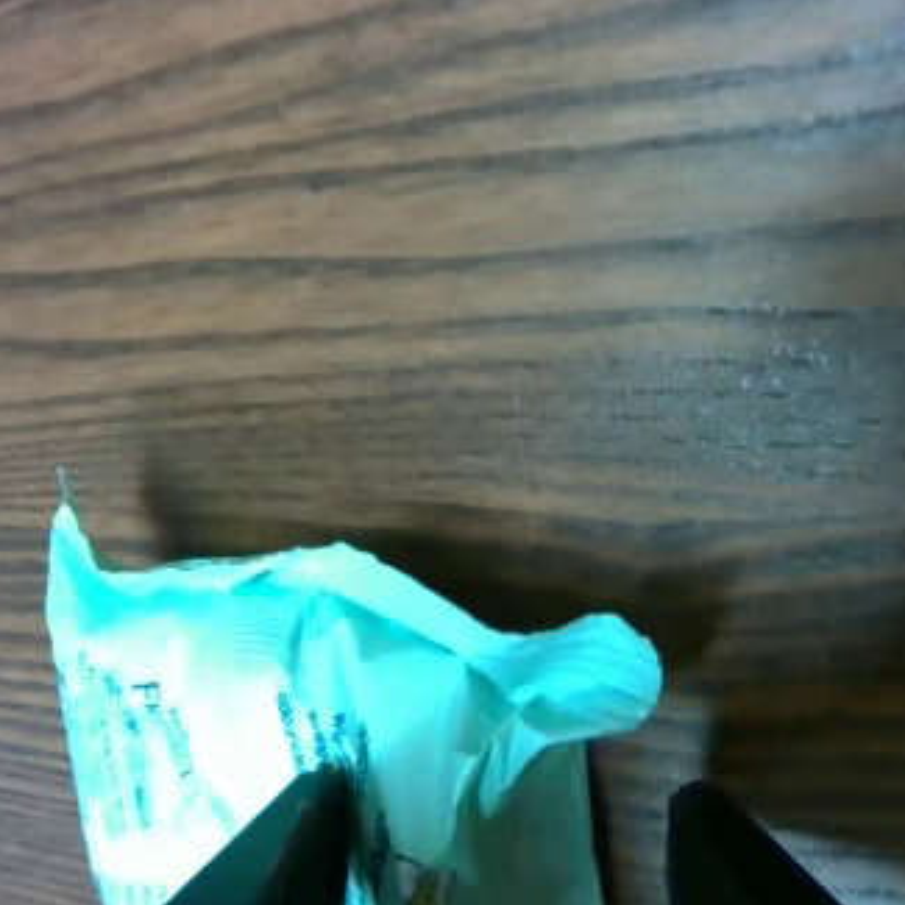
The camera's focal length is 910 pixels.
- sideways and vertical correction to aim the gripper at the teal packet at (260, 666)? I need it in centimeters.
- left 2.9 cm / up 1.1 cm
- how far forward along the gripper's axis is the teal packet at (260, 666) relative to the finger tips
I need it in centimeters.
- 1.3 cm
